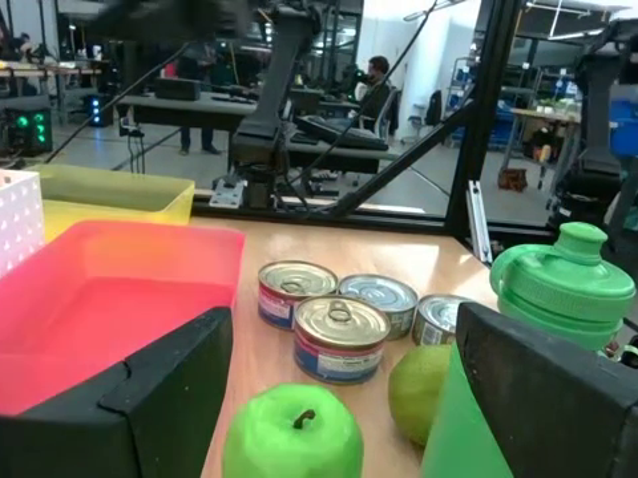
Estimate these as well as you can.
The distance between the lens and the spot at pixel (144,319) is 0.420 m.
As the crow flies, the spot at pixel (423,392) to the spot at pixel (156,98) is 1.087 m.
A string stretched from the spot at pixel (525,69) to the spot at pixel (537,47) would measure 0.241 m.
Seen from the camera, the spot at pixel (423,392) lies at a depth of 0.293 m.
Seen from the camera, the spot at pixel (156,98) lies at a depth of 1.130 m.
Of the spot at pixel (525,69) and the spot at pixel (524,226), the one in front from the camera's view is the spot at pixel (524,226).
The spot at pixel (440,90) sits 4.426 m from the camera.
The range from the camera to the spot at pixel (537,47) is 4.651 m.
